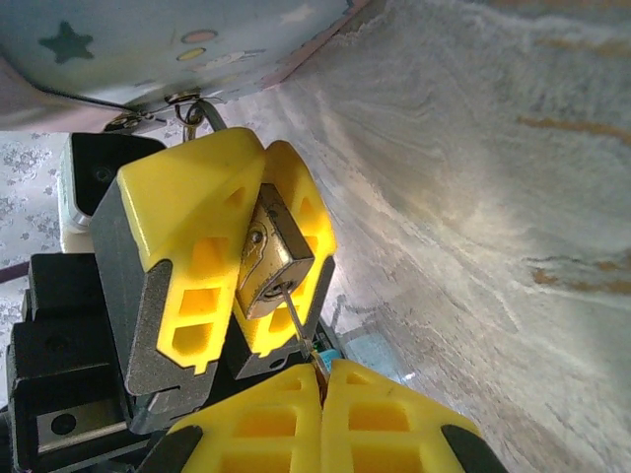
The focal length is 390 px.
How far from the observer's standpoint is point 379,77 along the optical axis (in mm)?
82

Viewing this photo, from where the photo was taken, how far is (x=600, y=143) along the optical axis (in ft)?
0.126

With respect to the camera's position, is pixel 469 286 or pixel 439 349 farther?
pixel 439 349

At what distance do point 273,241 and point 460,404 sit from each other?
0.220 feet

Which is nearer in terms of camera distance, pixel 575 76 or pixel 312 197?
pixel 575 76

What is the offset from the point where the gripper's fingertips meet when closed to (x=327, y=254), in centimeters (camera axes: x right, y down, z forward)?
(0.2, -3.0, 1.7)

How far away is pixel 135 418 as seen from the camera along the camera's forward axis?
10.1cm

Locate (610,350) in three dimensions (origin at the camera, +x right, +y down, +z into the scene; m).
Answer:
(0.036, 0.014, 0.047)

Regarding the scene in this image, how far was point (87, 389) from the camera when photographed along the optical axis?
0.366 ft

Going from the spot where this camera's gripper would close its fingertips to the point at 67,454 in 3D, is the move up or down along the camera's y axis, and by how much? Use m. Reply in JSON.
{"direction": "down", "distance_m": 0.024}

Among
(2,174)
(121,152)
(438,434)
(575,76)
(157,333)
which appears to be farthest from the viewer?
(2,174)

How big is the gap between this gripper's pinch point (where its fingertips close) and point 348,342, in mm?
185

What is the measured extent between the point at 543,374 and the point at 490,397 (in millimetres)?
26

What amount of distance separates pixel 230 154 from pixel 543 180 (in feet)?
0.208

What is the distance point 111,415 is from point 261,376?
4.5 cm

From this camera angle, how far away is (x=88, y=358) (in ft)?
0.370

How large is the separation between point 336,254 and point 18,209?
25.50 inches

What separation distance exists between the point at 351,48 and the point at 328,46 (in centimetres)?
1.8

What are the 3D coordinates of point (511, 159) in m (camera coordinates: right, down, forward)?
(0.026, -0.010, 0.052)

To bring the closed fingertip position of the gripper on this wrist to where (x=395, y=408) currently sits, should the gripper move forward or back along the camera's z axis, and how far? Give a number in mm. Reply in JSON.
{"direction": "back", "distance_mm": 23}

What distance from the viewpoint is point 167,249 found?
0.258ft

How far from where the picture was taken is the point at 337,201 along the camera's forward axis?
0.161 meters

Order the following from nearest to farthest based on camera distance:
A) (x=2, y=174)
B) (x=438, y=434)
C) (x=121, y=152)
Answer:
(x=438, y=434) → (x=121, y=152) → (x=2, y=174)

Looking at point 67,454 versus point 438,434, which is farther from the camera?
point 67,454

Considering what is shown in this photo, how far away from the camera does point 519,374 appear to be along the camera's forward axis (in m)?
0.069

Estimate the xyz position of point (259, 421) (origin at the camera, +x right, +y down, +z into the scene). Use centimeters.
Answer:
(-1.1, 3.5, 7.2)

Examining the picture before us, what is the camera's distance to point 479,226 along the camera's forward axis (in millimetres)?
65
